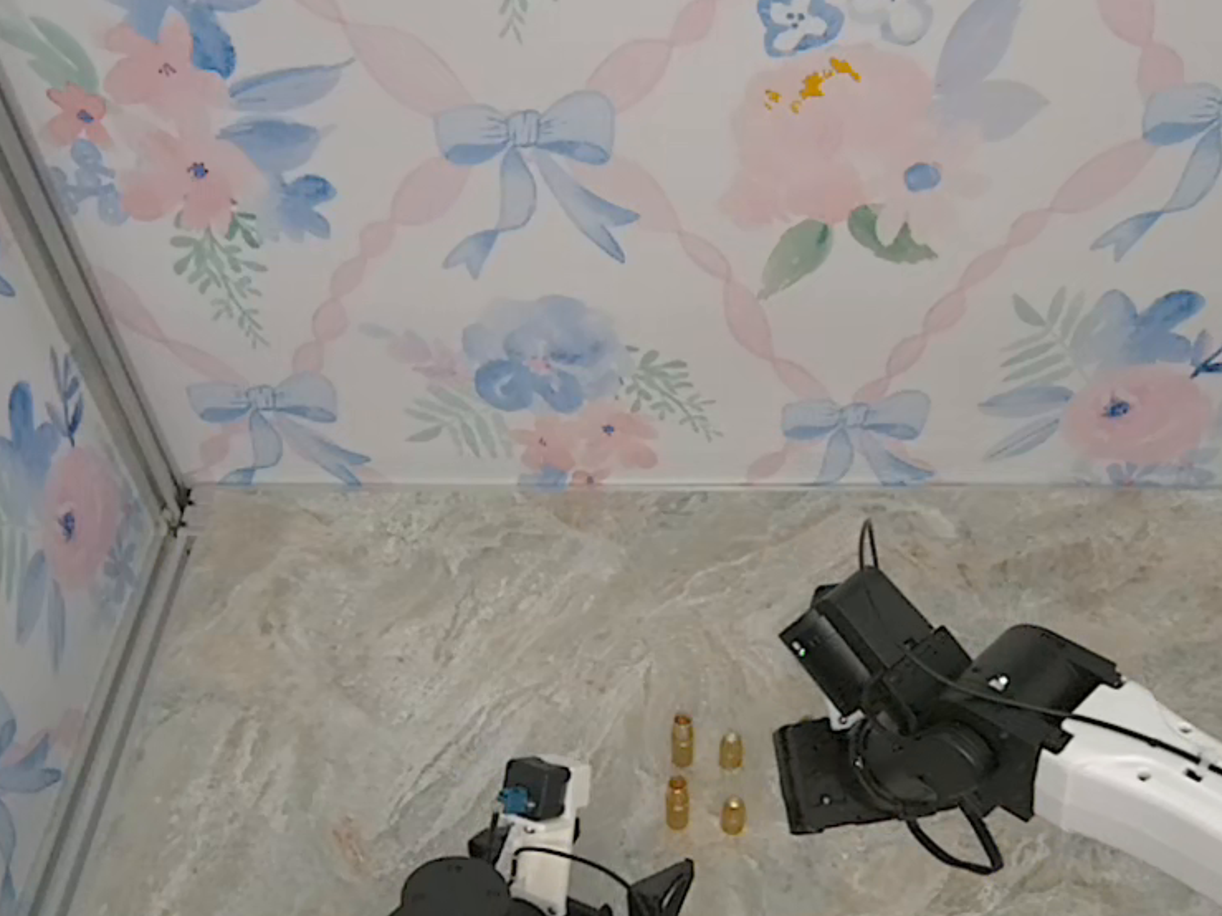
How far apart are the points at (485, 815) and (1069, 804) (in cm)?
56.8
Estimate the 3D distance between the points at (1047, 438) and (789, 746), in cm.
61.9
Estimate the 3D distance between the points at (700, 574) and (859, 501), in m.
0.186
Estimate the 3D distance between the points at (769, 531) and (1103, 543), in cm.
32.5
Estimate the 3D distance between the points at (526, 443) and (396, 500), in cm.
14.2
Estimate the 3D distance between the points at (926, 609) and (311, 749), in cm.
56.5
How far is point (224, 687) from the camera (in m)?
1.086
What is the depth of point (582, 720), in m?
1.067
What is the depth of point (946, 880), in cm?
97.0
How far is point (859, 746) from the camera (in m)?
0.701
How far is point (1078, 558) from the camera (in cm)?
118.7
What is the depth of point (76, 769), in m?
1.092
